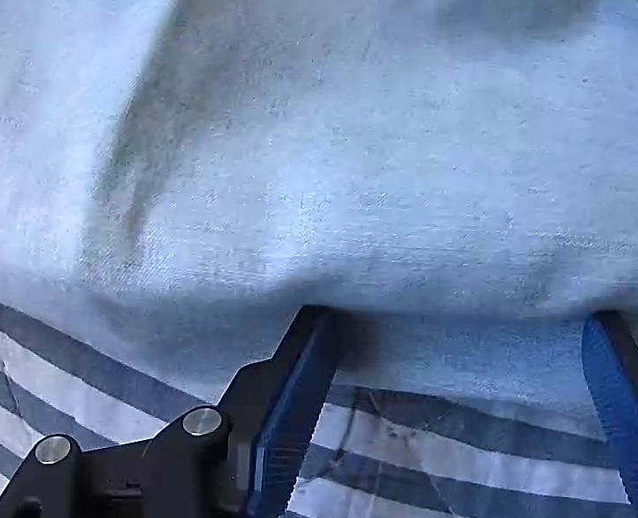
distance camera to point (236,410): 0.08 meters.
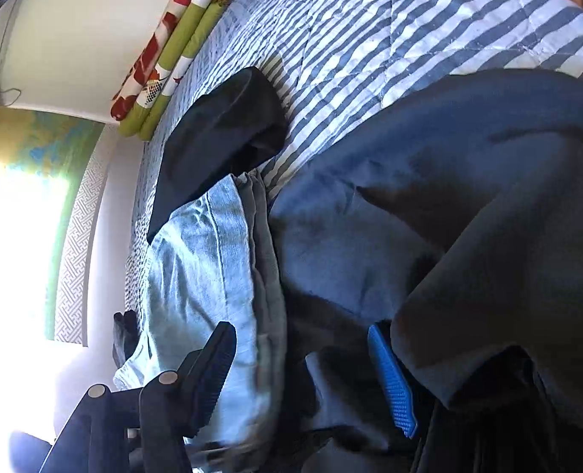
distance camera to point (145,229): 0.71 meters.
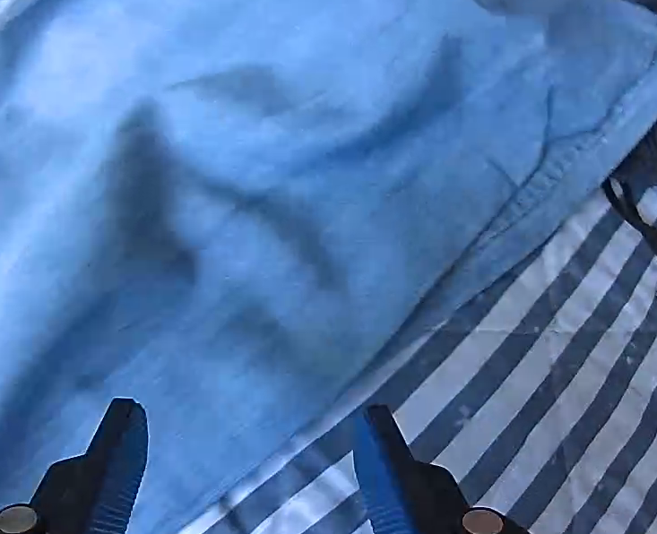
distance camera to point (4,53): 0.20 meters.
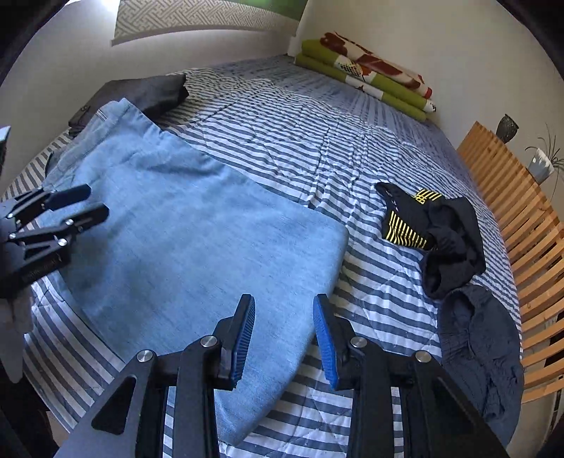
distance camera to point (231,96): 0.48 meters.
